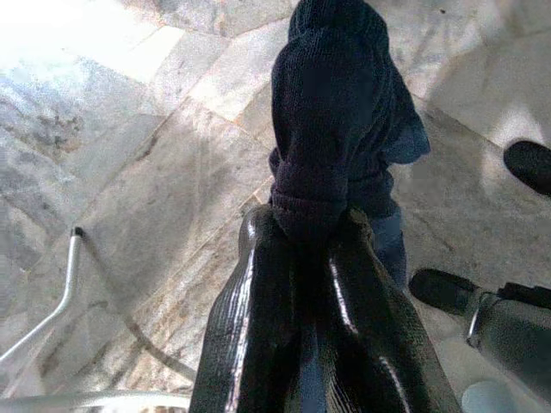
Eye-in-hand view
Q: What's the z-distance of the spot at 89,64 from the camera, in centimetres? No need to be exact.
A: 98 centimetres, roughly.
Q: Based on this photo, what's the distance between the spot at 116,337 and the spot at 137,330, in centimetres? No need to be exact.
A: My estimate is 6 centimetres.
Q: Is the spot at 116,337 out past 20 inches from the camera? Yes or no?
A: yes
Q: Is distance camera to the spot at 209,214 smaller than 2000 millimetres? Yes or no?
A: yes
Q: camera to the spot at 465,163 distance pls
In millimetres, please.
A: Close to 683 millimetres.
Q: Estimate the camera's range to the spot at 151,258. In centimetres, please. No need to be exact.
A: Around 86 centimetres.
